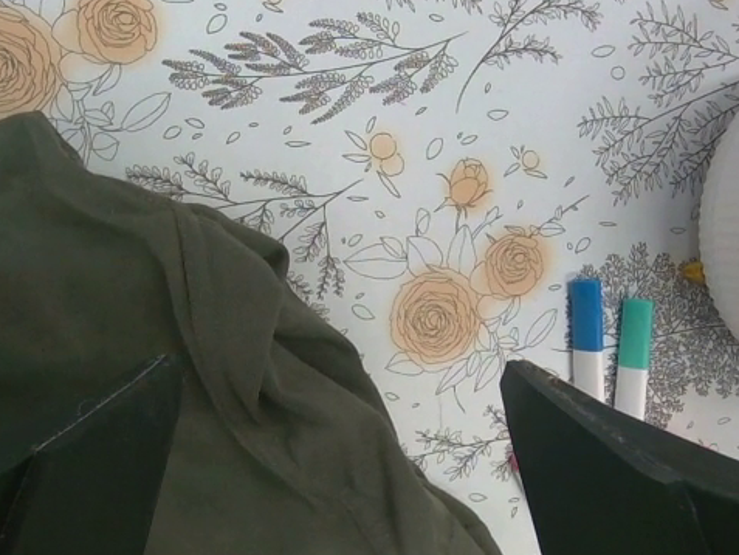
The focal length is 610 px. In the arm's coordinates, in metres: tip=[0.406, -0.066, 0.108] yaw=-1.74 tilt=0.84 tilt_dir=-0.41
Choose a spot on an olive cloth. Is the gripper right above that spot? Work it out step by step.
Olive cloth: pixel (25, 276)
Spot straight below the gripper: (295, 338)
Error right in the picture ≈ -0.084 m
Error up in the picture ≈ 0.022 m
Picture right, in the arm's axes = (cos(yaw), sin(yaw)) = (cos(-1.74), sin(-1.74)) = (-0.168, -0.986)
Picture up, in the arm's axes = (-sin(yaw), cos(yaw)) = (0.986, -0.168)
Move = error right * picture right + error up * picture up = -0.084 * (-0.168, -0.986) + 0.022 * (0.986, -0.168) = (0.036, 0.079) m
Goal = tip + move = (0.406, -0.066) + (0.036, 0.079) = (0.442, 0.013) m
Distance to move = sqrt(0.036^2 + 0.079^2) = 0.087 m
Lined up (within 0.02 m)? 0.087 >= 0.02, so no
